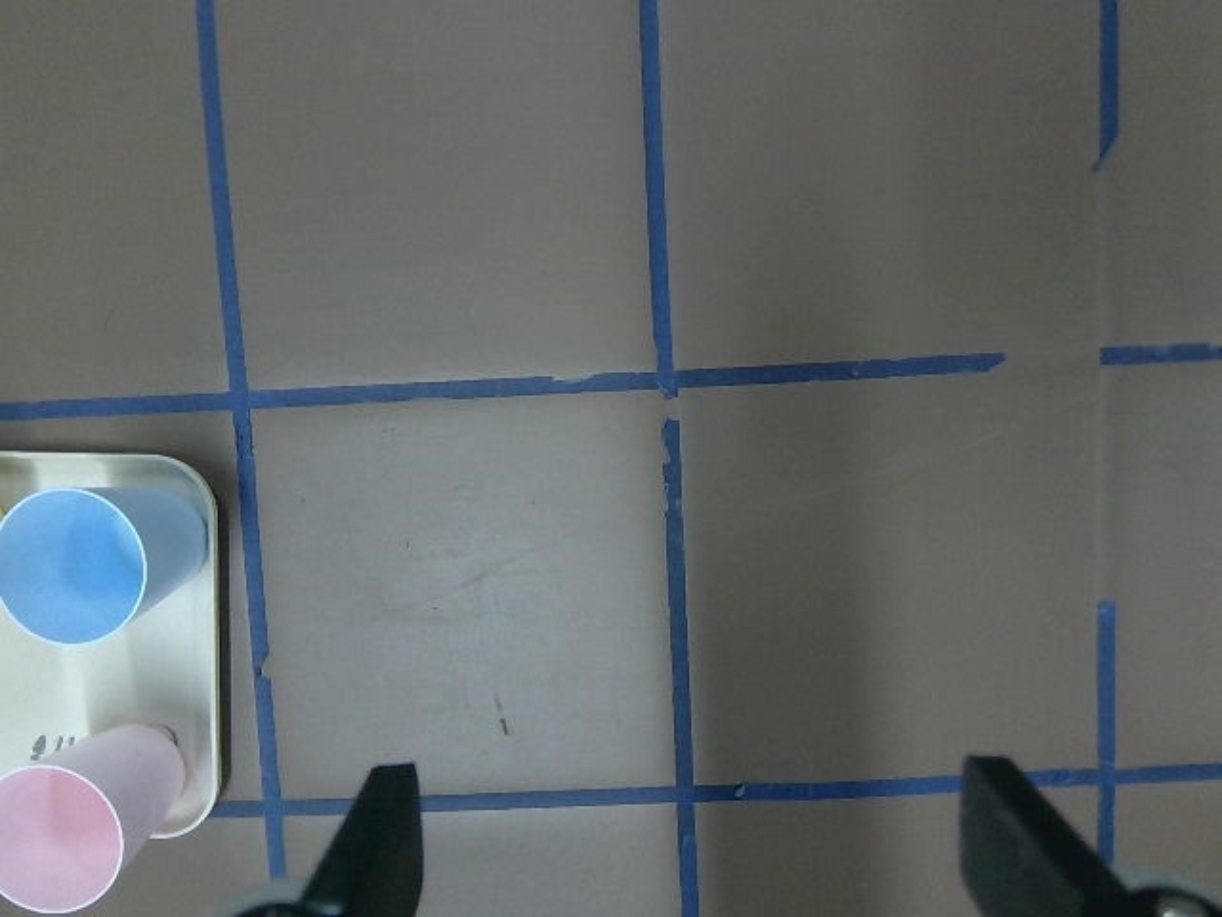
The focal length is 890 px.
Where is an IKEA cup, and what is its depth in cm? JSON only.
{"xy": [90, 554], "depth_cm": 47.9}
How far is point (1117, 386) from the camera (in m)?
0.487
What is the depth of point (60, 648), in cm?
51.2
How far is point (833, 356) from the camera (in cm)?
48.8
